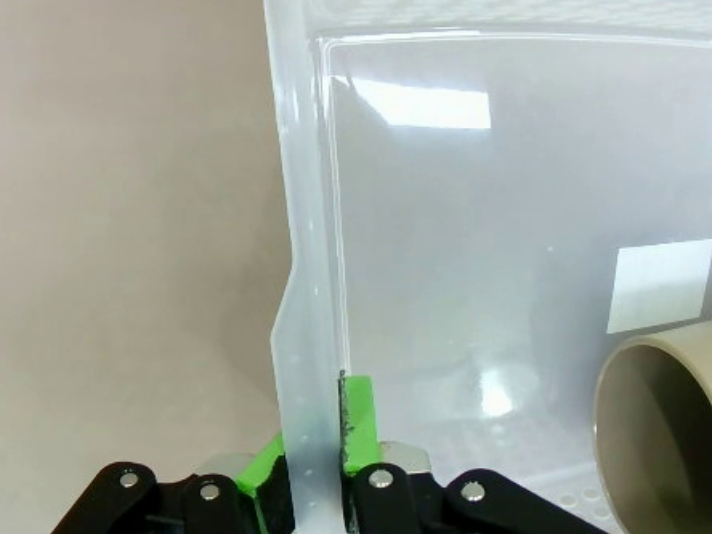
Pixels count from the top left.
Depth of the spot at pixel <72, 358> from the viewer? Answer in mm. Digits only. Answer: 233
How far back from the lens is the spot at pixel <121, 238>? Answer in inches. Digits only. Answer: 8.4
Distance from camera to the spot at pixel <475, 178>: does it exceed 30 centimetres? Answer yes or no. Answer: no
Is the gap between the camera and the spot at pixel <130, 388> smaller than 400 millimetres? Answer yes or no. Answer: yes
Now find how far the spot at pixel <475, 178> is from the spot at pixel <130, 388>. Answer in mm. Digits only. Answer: 169
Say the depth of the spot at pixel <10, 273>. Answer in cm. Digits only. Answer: 21.7
